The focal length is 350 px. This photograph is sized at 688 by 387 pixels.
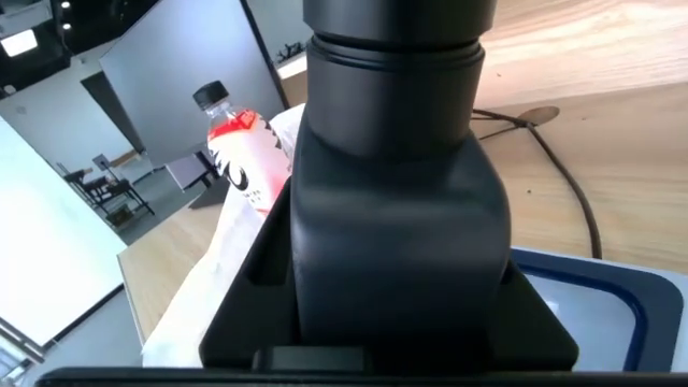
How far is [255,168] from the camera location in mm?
332

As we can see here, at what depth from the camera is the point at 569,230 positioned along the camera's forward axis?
0.870ft

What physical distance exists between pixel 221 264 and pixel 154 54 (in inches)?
20.79

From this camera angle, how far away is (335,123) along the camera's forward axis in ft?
0.21

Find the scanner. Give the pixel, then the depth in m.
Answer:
(607, 296), 0.144 m

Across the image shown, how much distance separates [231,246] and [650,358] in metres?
0.36

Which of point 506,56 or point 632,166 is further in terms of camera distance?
point 506,56

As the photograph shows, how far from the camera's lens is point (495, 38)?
423 mm

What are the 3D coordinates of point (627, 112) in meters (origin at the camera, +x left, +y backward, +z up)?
(-0.276, -0.344, 0.079)

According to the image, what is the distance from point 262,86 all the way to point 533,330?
63.2 centimetres

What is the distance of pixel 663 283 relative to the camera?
0.449 feet

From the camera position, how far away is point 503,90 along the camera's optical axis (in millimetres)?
458

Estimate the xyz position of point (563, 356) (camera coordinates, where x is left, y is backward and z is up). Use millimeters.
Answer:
(-41, -66, -30)

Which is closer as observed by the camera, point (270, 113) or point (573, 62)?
point (573, 62)

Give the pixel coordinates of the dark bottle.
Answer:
[392,204]

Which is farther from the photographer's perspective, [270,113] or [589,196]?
[270,113]

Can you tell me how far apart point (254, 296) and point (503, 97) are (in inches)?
18.64

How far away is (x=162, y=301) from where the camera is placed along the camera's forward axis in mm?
528

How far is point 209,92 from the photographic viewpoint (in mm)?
325
